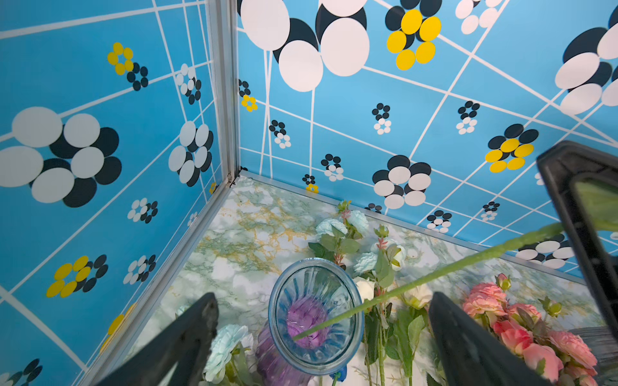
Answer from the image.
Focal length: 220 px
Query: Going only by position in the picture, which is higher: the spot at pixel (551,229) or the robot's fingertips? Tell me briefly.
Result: In the picture, the spot at pixel (551,229) appears higher than the robot's fingertips.
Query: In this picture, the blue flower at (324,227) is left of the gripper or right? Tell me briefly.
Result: Right, judging by the image.
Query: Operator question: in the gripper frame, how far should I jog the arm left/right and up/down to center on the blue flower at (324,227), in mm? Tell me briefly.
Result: Move 14 millimetres to the right and 228 millimetres down.
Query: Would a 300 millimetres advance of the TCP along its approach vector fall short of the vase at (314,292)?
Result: No.
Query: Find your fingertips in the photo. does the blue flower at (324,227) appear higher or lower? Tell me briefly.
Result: The blue flower at (324,227) is higher in the photo.
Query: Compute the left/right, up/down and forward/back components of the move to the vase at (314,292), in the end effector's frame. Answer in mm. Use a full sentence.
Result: Shift 6 millimetres to the left, 148 millimetres down and 118 millimetres forward.
